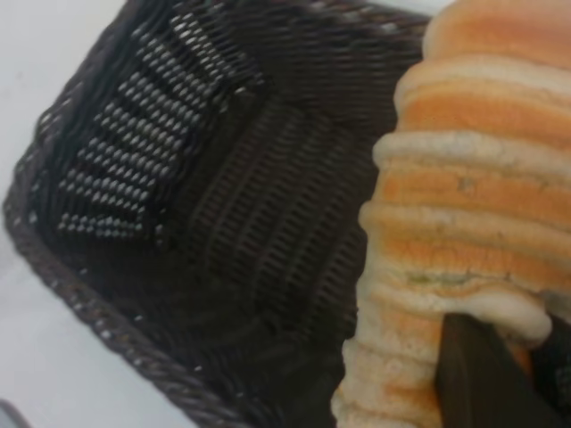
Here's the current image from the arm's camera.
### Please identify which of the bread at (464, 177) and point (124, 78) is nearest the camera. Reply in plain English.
That's the bread at (464, 177).

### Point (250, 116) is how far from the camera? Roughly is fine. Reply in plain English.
Approximately 38cm.

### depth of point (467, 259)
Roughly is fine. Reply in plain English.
About 12cm from the camera.

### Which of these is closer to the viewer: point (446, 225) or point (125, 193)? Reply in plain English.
Point (446, 225), I think.

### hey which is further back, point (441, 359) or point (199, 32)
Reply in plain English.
Point (199, 32), I'd say.

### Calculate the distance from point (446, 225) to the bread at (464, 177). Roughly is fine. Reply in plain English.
roughly 1cm

